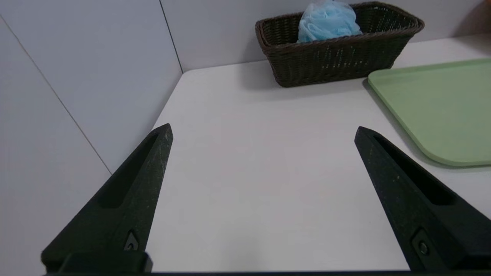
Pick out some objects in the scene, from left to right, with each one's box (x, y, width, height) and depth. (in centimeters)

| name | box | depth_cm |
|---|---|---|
| dark brown wicker basket | [255, 2, 169, 85] | 52.4 |
| green tray | [368, 59, 123, 107] | 38.9 |

